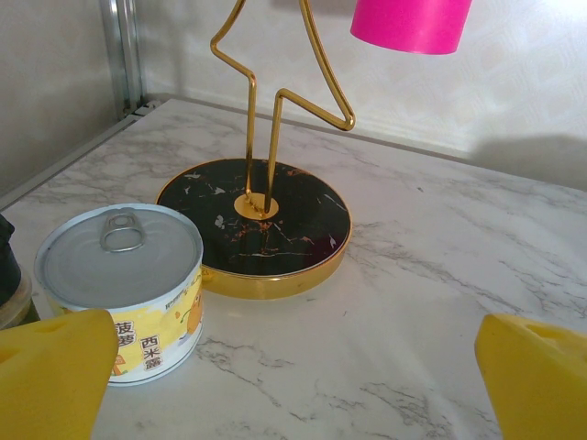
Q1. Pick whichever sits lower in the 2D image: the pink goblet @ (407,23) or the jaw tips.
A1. In the 2D image, the jaw tips appear lower than the pink goblet @ (407,23).

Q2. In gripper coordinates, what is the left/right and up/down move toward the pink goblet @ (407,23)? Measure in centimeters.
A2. Go 7.5 cm right and 6.9 cm up.

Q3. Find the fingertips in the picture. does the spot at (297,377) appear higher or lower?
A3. The spot at (297,377) is lower in the picture.

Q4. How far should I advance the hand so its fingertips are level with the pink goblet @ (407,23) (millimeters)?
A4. Estimated 214 mm.

